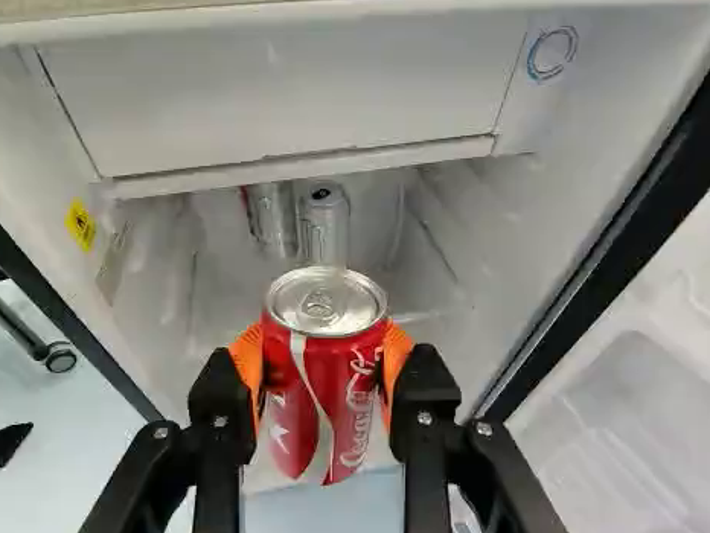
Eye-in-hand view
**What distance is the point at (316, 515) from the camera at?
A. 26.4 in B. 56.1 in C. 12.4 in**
A

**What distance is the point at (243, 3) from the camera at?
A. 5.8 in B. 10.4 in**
A

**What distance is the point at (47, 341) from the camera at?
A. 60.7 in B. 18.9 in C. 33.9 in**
C

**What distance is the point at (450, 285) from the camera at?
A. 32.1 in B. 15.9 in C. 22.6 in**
C

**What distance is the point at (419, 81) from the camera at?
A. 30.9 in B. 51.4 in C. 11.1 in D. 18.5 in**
C

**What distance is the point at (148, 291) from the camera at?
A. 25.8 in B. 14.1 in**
B

